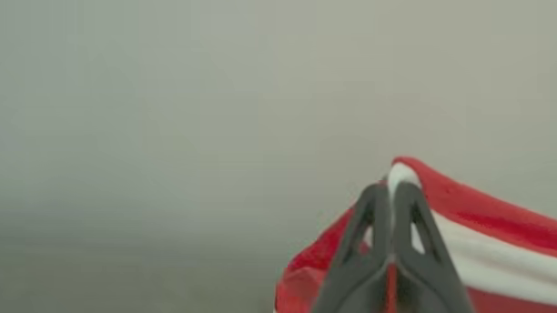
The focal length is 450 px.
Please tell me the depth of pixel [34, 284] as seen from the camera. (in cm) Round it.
32
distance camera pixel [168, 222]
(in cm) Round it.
47
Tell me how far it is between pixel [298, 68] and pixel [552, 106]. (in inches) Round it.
11
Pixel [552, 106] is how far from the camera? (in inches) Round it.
17
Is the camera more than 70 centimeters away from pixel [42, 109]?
No.
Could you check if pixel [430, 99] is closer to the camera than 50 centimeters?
Yes.
